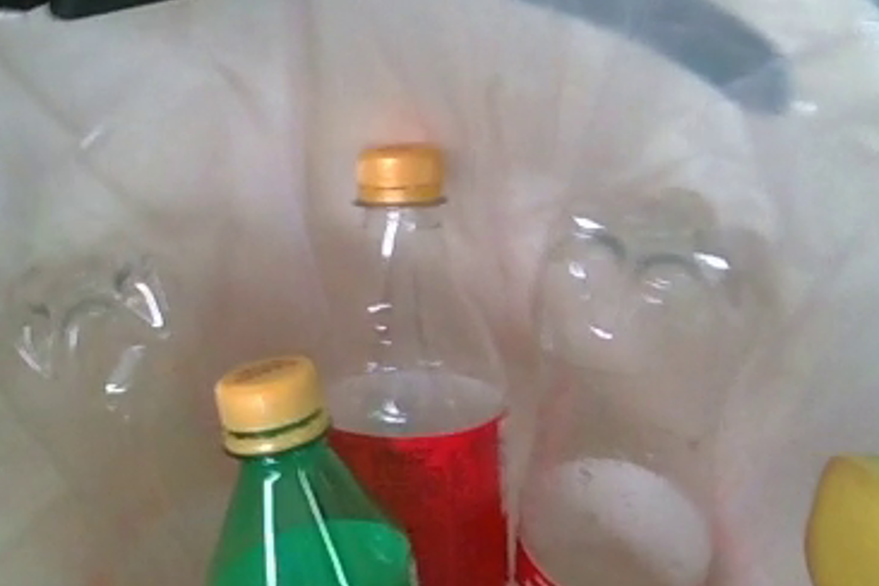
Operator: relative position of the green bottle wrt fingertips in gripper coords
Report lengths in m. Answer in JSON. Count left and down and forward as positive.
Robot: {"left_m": 0.013, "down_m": 0.148, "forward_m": 0.112}
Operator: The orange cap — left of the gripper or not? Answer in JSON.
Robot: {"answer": false}
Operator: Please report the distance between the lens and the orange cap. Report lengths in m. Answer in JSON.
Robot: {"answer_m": 0.324}
